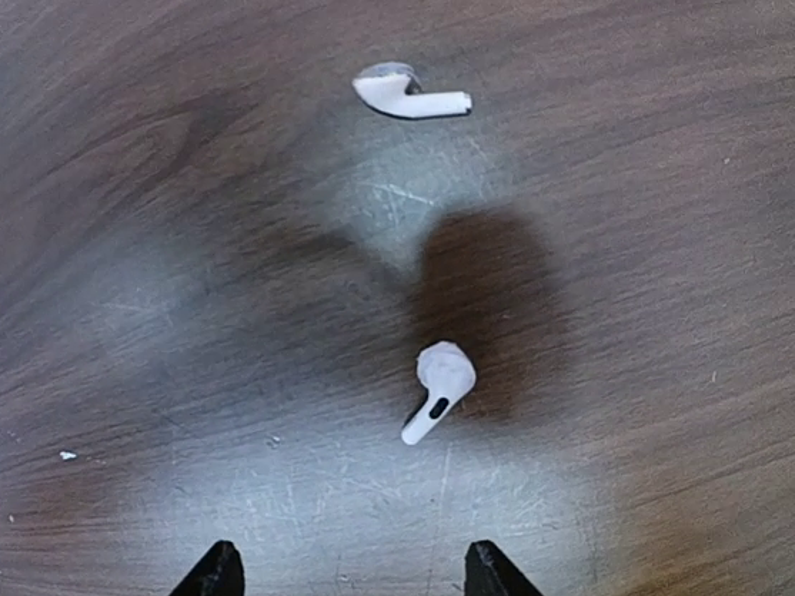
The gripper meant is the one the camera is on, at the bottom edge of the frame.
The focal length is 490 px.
* **TCP lateral offset to the earbud at (387, 86):** 0.4 inches right
* **forward fingertip travel left to the earbud at (387, 86):** 3.1 inches
